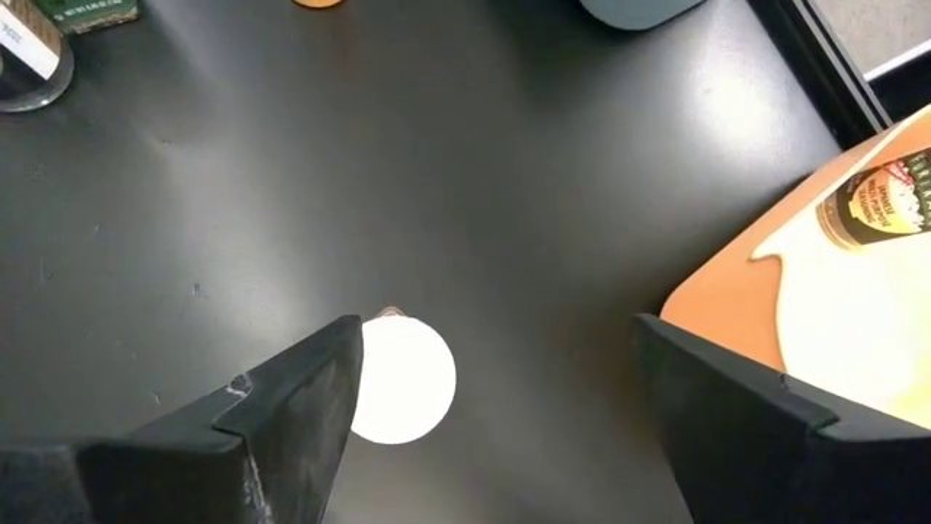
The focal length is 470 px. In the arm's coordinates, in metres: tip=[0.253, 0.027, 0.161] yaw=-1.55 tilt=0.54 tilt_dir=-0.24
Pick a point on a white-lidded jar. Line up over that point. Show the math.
White-lidded jar: at (396, 382)
Where the gripper would land: (434, 338)
Gap right in the image ≈ -0.023 m
Gap up in the image ≈ -0.016 m
Image right, in the arm's axes = (cos(yaw), sin(yaw)) = (cos(-1.55), sin(-1.55)) = (0.021, -1.000)
Image up, in the arm's axes = (-sin(yaw), cos(yaw)) = (1.000, 0.021)
Move = gap right × image right + gap up × image up = -0.023 × (0.021, -1.000) + (-0.016) × (1.000, 0.021) = (-0.016, 0.023) m
New position = tip + move = (0.253, 0.027) + (-0.016, 0.023) = (0.237, 0.050) m
Distance to move = √((-0.016)² + 0.023²) = 0.028 m
Lined up to begin with (within 0.02 m)? 0.028 ≥ 0.02, so no
